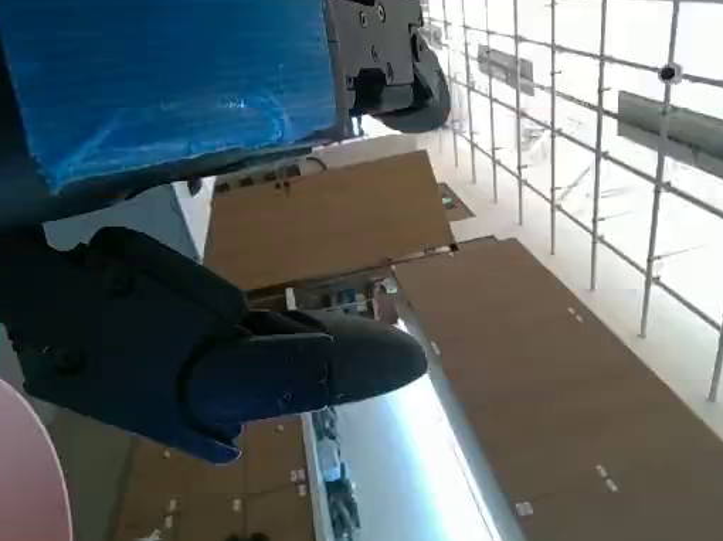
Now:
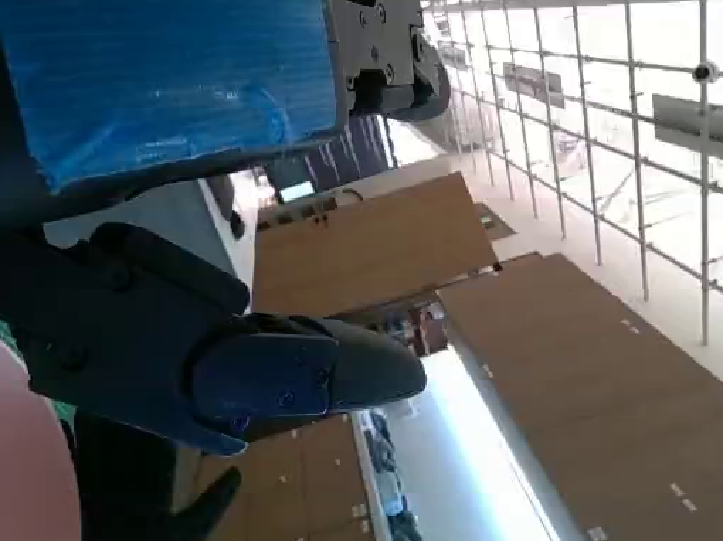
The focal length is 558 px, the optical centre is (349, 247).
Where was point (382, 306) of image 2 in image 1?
[337, 277]
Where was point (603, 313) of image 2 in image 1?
[550, 300]
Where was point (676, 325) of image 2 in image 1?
[618, 316]
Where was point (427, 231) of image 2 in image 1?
[388, 206]
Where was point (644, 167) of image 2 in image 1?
[603, 162]
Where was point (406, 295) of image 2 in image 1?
[362, 268]
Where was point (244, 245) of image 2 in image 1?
[200, 203]
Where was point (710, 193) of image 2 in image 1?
[663, 192]
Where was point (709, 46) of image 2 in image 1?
[677, 47]
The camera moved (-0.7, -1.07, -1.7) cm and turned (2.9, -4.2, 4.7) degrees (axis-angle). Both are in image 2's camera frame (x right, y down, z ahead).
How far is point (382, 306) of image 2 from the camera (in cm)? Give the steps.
In image 1: (337, 277)
Lens distortion: small
Without the rotation = (337, 277) rotated by (-2.9, 4.2, -4.7) degrees = (382, 305)
Disparity in y = 305 - 306 = -1 px, too small to triangulate
Estimated depth ≈ 370.4 cm
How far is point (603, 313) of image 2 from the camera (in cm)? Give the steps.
In image 1: (550, 300)
Lens distortion: small
Without the rotation = (550, 300) rotated by (-2.9, 4.2, -4.7) degrees = (604, 312)
Disparity in x = 604 - 603 = 1 px, too small to triangulate
Estimated depth ≈ 286.8 cm
